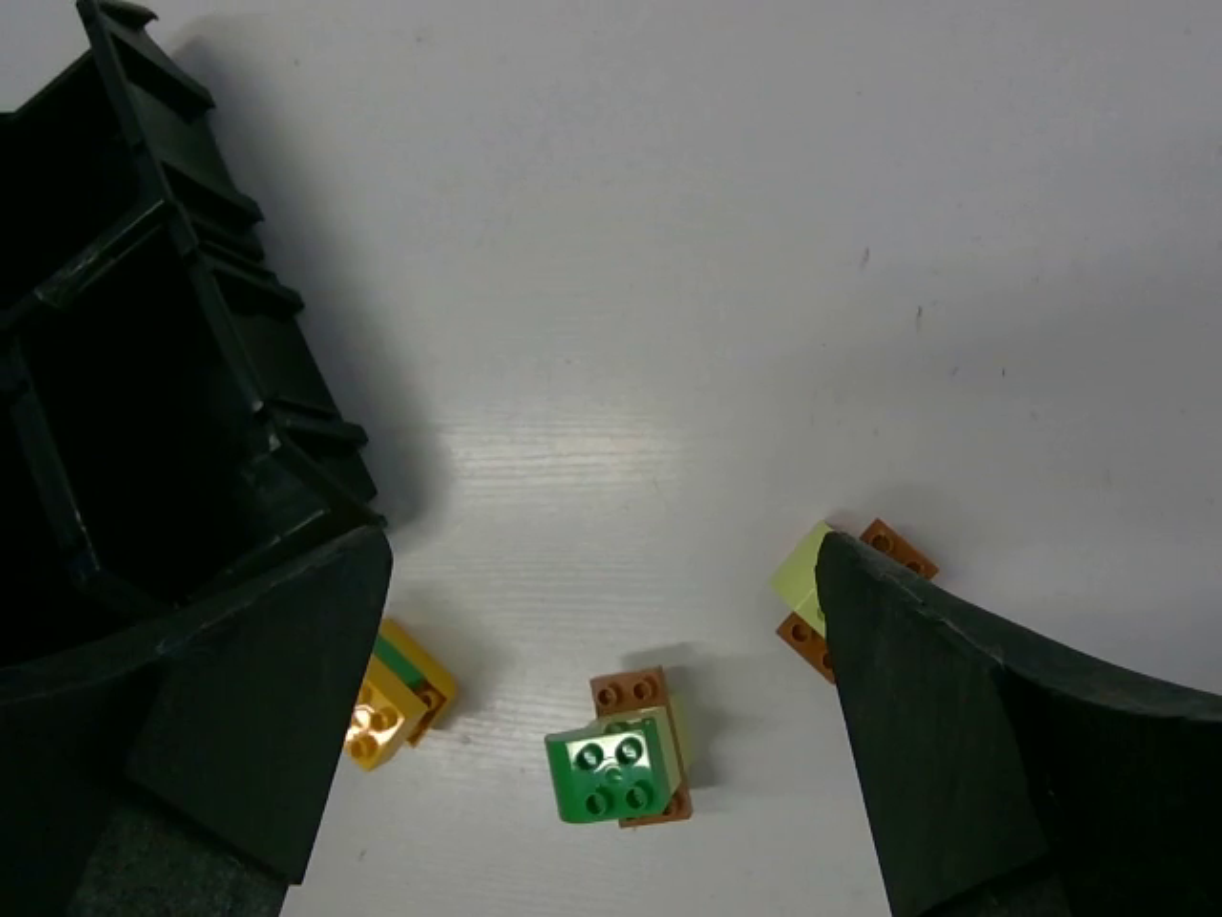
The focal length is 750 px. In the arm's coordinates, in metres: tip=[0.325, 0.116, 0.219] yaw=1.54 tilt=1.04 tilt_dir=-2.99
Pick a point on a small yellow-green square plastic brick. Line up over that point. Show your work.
Small yellow-green square plastic brick: pixel (795, 574)
Going straight down, the gripper lands at: (746, 553)
Gap right in the image ≈ 0.026 m
Gap up in the image ≈ -0.008 m
Image right, in the arm's axes = (cos(yaw), sin(yaw)) = (cos(1.54), sin(1.54)) = (0.031, 1.000)
Image up, in the arm's axes = (-sin(yaw), cos(yaw)) = (-1.000, 0.031)
Move = gap right · image right + gap up · image up = 0.026 · (0.031, 1.000) + (-0.008) · (-1.000, 0.031) = (0.009, 0.026) m
Target = tip + move = (0.325, 0.116) + (0.009, 0.026) = (0.334, 0.142) m
Distance to move = √(0.009² + 0.026²) = 0.028 m
Already lined up (within 0.02 m)? 0.028 ≥ 0.02, so no
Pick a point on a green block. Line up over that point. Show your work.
Green block: pixel (608, 765)
Going straight down, the gripper lands at: (746, 553)
Gap right in the image ≈ -0.046 m
Gap up in the image ≈ -0.081 m
Image right, in the arm's axes = (cos(yaw), sin(yaw)) = (cos(1.54), sin(1.54)) = (0.031, 1.000)
Image up, in the arm's axes = (-sin(yaw), cos(yaw)) = (-1.000, 0.031)
Move = gap right · image right + gap up · image up = -0.046 · (0.031, 1.000) + (-0.081) · (-1.000, 0.031) = (0.080, -0.049) m
Target = tip + move = (0.325, 0.116) + (0.080, -0.049) = (0.405, 0.067) m
Distance to move = √(0.080² + (-0.049)²) = 0.094 m
Already lined up (within 0.02 m)? 0.094 ≥ 0.02, so no
